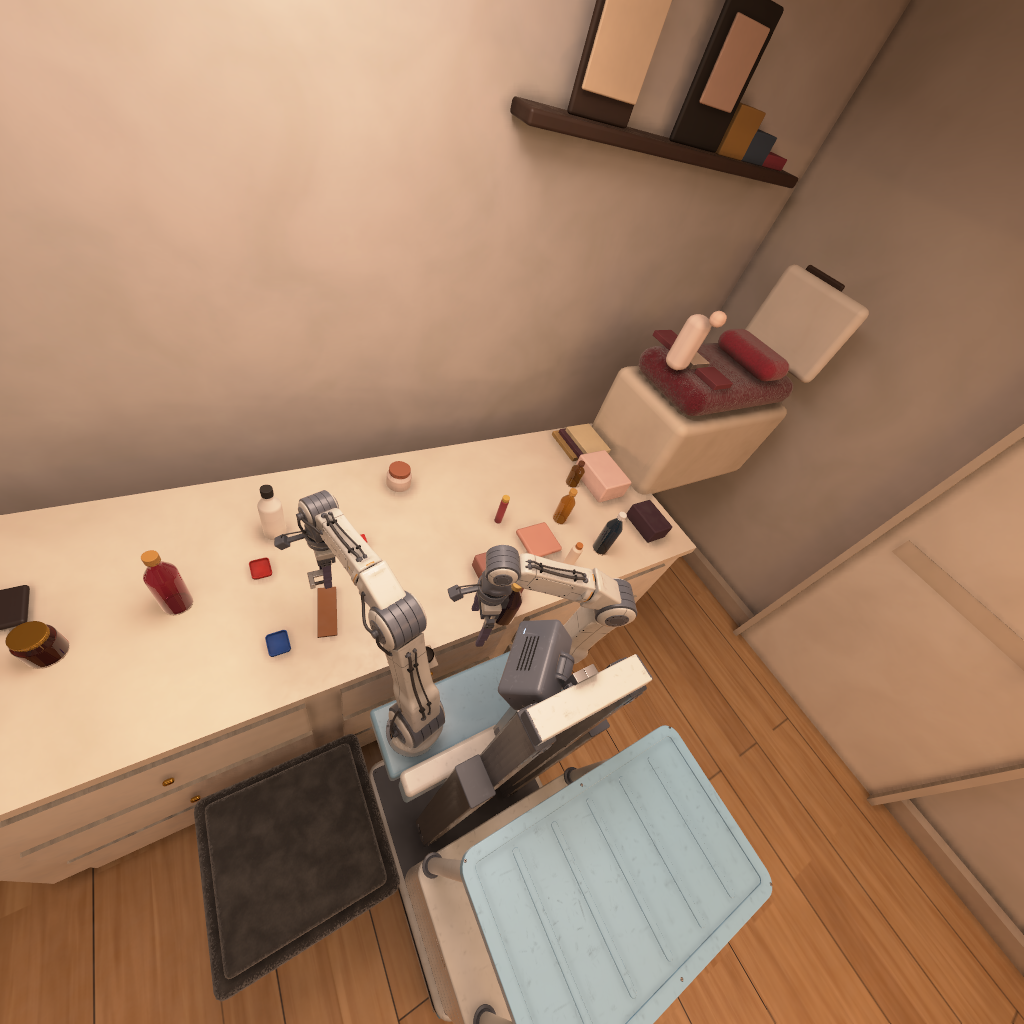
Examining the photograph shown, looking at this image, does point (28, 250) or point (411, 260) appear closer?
point (28, 250)

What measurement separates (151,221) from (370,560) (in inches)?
40.89

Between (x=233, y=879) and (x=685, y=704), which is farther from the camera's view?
(x=685, y=704)

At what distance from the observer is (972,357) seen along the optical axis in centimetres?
164.9

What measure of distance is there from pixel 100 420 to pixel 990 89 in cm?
306.0

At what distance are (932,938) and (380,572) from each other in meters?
2.779

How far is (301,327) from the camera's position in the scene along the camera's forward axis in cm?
146.0

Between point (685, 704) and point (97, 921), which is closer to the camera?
point (97, 921)

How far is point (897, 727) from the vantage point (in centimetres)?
203.2

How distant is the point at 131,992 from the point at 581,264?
2.736 metres

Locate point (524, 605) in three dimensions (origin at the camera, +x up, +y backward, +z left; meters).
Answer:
(-0.298, -1.430, -0.040)

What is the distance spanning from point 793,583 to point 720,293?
1.572m

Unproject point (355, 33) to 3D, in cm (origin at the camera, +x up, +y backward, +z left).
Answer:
(108.8, -102.2, 35.6)

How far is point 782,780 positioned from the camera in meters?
2.131

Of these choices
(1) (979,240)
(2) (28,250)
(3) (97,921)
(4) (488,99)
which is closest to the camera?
(2) (28,250)

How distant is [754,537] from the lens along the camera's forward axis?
8.318 ft

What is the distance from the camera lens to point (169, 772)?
41.59 inches

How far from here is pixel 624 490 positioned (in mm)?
1848

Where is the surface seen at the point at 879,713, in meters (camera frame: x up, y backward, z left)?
(-0.934, -2.083, -1.704)

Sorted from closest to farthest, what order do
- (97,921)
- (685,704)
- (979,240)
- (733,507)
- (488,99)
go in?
(488,99), (97,921), (979,240), (685,704), (733,507)

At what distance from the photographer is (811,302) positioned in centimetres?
180.6

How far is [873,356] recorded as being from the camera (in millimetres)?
1898

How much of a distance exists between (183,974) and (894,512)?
300.6 centimetres
